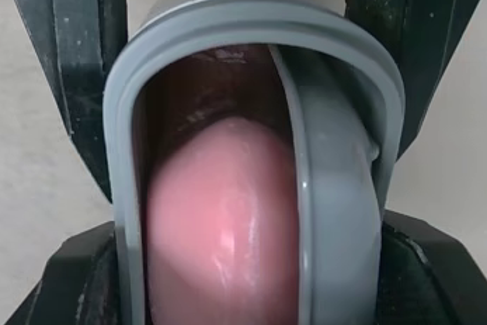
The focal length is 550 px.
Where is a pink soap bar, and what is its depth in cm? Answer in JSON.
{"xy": [222, 260], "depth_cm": 6.6}
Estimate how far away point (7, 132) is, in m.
0.162
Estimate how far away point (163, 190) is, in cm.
7.3
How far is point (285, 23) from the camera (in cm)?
6.9
